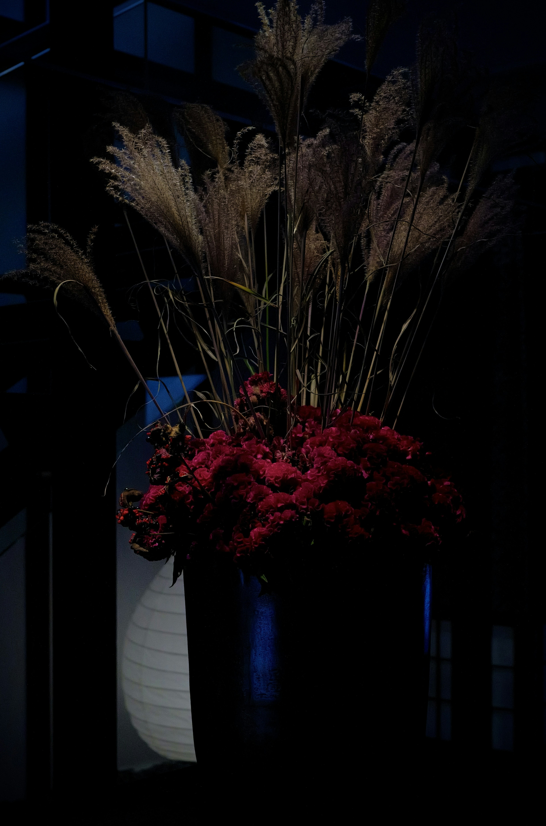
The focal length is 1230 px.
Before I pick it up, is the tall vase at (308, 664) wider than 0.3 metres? yes
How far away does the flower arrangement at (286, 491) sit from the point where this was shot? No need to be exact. about 2.1 metres
